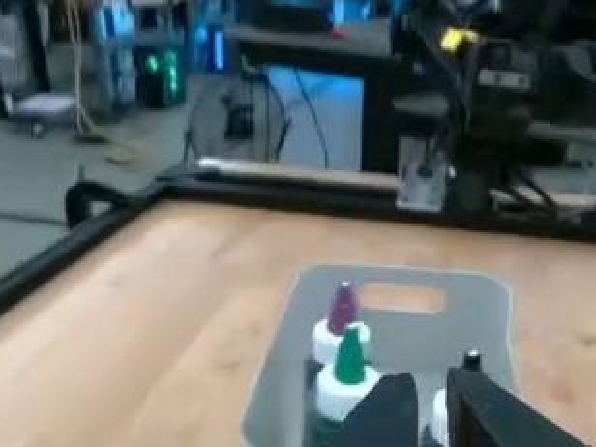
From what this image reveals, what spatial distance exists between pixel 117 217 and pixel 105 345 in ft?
0.774

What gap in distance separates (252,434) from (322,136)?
10.410 feet

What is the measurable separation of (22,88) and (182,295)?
5.003 m

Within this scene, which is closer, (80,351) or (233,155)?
(80,351)

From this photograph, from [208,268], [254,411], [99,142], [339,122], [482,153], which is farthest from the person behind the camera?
[99,142]

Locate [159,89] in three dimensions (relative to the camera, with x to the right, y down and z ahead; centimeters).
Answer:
(-105.4, -102.4, 511.5)

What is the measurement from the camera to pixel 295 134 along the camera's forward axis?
361.2 centimetres

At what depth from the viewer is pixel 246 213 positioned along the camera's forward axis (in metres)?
0.746

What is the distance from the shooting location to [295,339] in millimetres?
381

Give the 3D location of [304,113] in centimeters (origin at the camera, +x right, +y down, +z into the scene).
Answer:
(4.9, -62.0, 364.4)

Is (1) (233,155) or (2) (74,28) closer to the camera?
(1) (233,155)

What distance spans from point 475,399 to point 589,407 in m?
0.371

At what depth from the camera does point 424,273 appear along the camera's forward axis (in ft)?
1.351

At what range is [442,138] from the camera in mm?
705

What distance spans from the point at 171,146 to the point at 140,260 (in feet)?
12.163

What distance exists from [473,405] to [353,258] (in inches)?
21.45

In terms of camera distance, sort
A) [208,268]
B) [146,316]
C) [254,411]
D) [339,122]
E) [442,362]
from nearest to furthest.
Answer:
[254,411]
[442,362]
[146,316]
[208,268]
[339,122]

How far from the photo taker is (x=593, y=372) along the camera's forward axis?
1.433ft

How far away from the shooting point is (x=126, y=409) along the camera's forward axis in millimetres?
411

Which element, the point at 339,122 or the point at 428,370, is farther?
the point at 339,122

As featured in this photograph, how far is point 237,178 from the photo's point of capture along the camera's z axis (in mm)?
811

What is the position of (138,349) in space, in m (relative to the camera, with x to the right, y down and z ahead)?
(-0.118, 0.095, 0.478)

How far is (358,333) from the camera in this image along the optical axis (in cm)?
26.4
